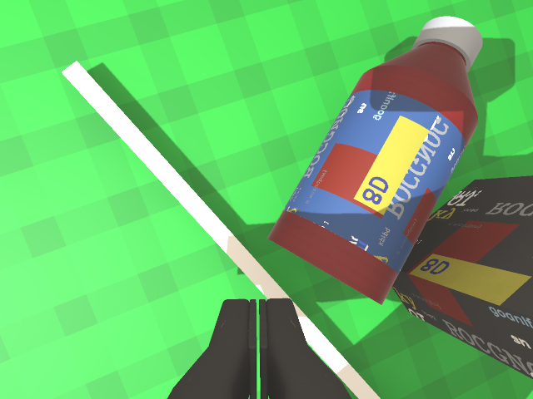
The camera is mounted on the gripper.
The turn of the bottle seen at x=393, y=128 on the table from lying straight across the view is 59°.
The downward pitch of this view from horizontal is 79°.
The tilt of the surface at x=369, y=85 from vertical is 21°.
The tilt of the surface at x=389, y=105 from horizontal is 38°.
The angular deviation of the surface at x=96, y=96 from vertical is 90°.
